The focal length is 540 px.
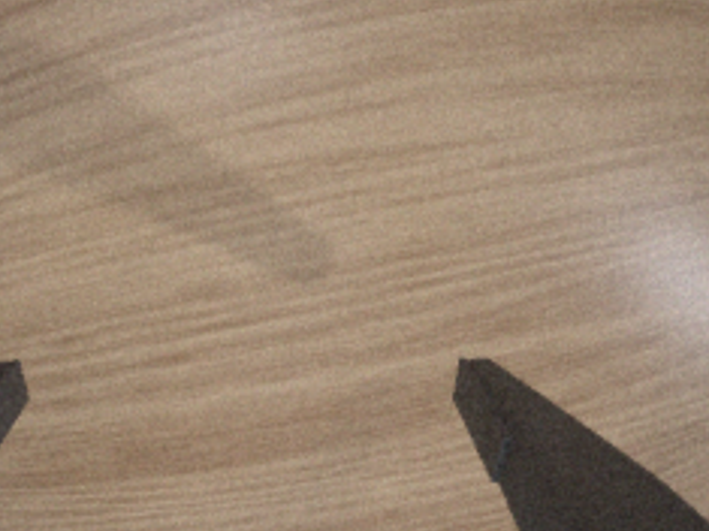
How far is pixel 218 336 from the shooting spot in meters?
0.133

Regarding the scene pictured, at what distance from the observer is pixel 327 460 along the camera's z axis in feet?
0.523

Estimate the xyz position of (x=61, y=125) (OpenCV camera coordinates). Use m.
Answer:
(-0.062, -0.031, 0.102)

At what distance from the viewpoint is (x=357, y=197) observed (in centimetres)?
12.1

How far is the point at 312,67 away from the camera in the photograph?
10.6 cm

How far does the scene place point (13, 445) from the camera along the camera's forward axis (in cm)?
14.0

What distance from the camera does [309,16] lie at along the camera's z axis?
101mm

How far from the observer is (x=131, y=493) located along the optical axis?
156mm

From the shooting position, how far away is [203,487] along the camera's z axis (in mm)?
159

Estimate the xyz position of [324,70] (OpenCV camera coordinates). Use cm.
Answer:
(-0.5, -4.0, 10.7)

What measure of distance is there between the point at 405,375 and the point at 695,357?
109mm

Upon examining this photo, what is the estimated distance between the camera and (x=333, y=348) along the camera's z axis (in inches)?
5.49

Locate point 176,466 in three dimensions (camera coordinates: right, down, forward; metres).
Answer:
(-0.054, 0.062, 0.153)
